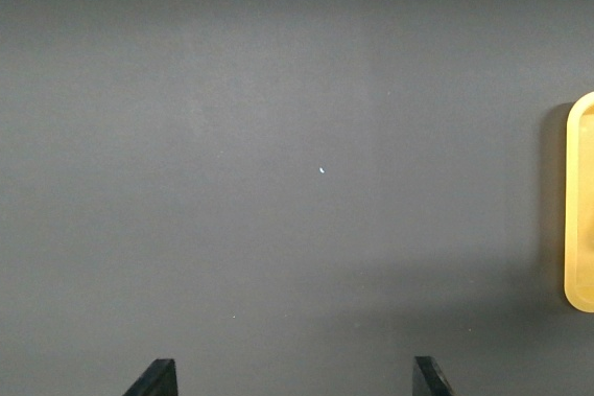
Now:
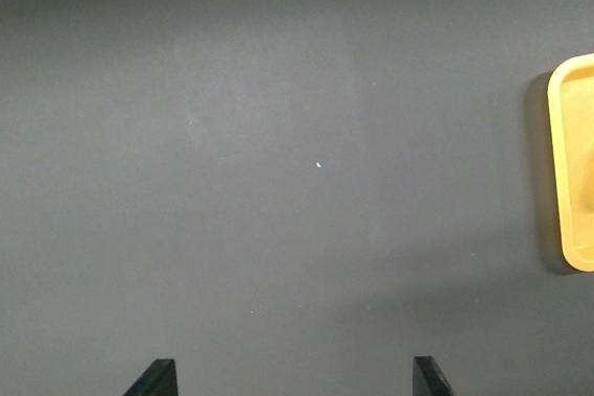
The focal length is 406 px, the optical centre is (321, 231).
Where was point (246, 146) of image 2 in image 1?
[248, 142]
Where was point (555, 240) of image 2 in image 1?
[557, 277]
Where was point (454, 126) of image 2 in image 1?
[467, 147]
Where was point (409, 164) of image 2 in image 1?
[416, 180]
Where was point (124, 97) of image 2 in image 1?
[125, 75]
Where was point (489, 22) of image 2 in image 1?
[514, 44]
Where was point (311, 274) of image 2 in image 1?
[301, 283]
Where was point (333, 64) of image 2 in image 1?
[349, 67]
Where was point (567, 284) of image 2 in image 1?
[565, 323]
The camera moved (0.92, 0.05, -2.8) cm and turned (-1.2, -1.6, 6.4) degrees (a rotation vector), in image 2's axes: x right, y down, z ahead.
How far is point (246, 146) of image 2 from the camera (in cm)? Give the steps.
Match in image 1: (248, 142)
Lens distortion: small
With the camera's turn undone = (248, 142) rotated by (1.2, 1.6, -6.4) degrees = (249, 142)
Parallax in y = 142 − 146 = -4 px, too small to triangulate
Estimated depth ≈ 52.7 cm
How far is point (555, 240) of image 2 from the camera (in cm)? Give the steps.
Match in image 1: (557, 277)
Lens distortion: small
With the camera's turn undone = (557, 277) rotated by (1.2, 1.6, -6.4) degrees = (575, 242)
Parallax in x = 575 − 555 = 20 px
Pixels from centre = 575 − 321 = 254 px
Depth = (focal length × move right − pixels from centre × move ahead) / parallax = (406 × 0.92 − 254 × (-2.8)) / 20 = (373.52 − (-711.2)) / 20 = 1084.72 / 20 = 54.2 cm
